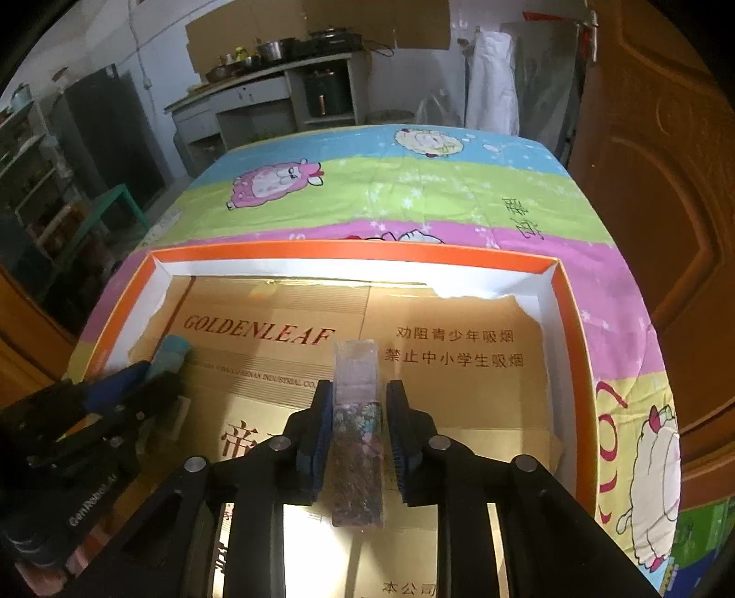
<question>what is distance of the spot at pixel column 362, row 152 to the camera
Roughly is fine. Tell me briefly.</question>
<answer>Roughly 12 inches.</answer>
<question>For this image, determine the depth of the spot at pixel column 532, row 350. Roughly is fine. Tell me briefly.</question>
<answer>Approximately 5 inches.</answer>
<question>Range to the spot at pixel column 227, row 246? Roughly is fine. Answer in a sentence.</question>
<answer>Its depth is about 7 inches.</answer>
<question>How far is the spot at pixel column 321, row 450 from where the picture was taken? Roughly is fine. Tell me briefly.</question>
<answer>Estimated at 3 inches.</answer>
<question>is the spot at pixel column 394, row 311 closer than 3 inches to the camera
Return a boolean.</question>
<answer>false</answer>
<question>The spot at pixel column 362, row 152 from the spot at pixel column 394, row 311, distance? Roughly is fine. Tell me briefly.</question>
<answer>9 inches</answer>
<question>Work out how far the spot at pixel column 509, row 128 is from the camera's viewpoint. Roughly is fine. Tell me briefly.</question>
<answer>Close to 34 inches.</answer>
